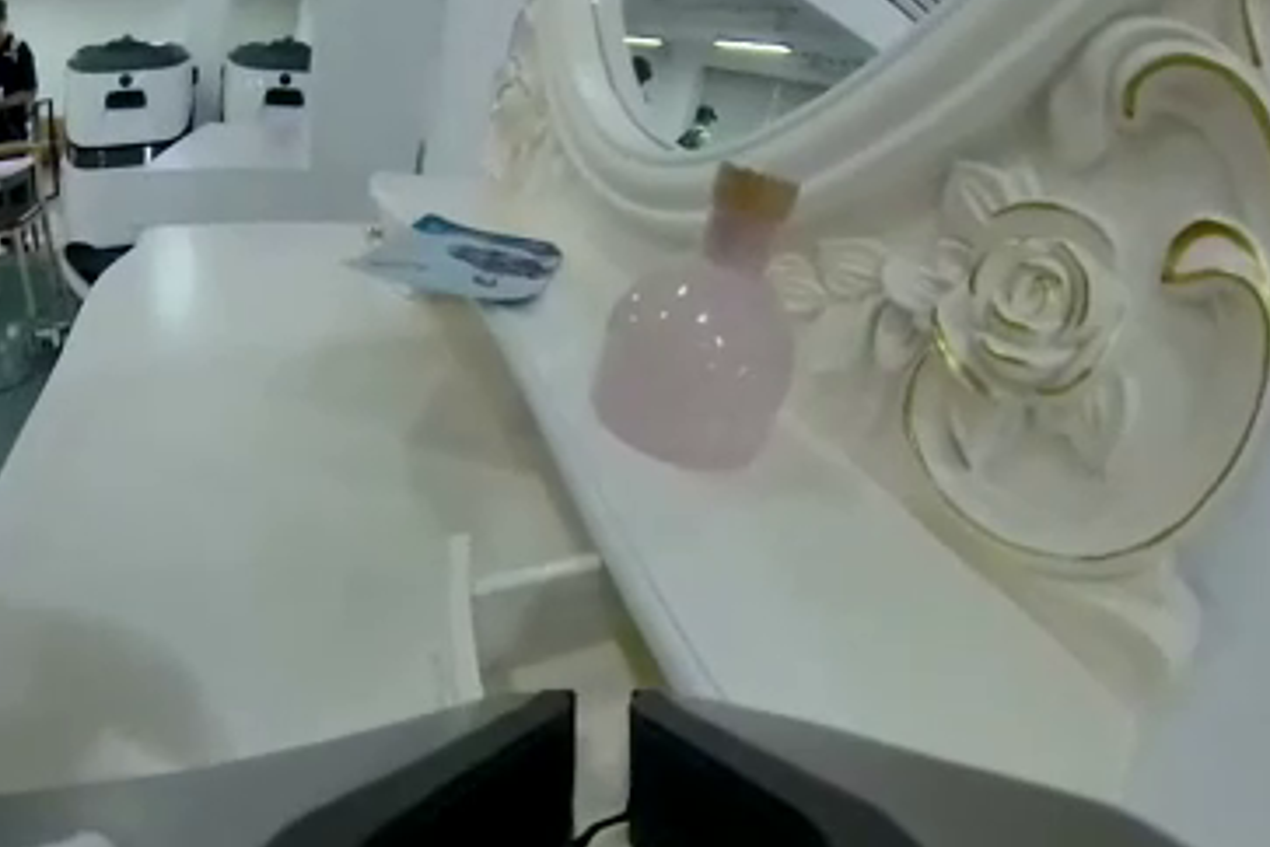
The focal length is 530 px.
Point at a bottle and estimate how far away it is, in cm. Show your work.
Location: (694, 362)
Edge pixels: (671, 461), (744, 169)
Span in pixels = √((744 - 671)² + (461 - 169)²) = 301 px
Actual span ≈ 10.6 cm
Depth = focal length × actual span / span in pixels = 530 × 10.6 / 301 = 18.7 cm
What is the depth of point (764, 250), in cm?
17.4
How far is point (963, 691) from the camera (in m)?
0.136
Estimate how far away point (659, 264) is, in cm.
32.0
